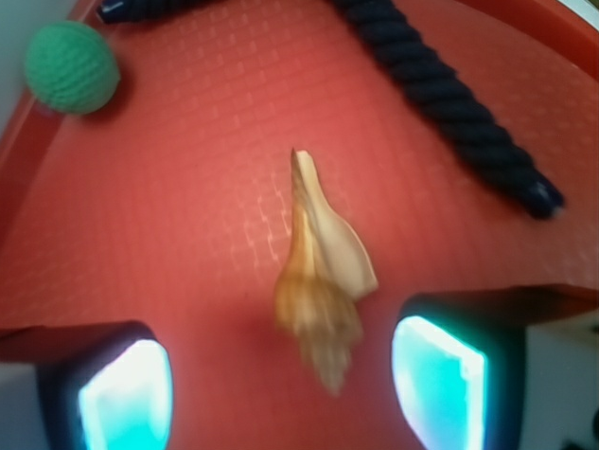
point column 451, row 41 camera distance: 132 millimetres.
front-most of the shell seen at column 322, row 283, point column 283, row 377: The shell seen at column 322, row 283.
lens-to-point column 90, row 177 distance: 144 millimetres.
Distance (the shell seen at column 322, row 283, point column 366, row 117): 74 millimetres.
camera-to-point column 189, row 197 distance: 136 millimetres.
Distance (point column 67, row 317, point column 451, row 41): 216 millimetres.
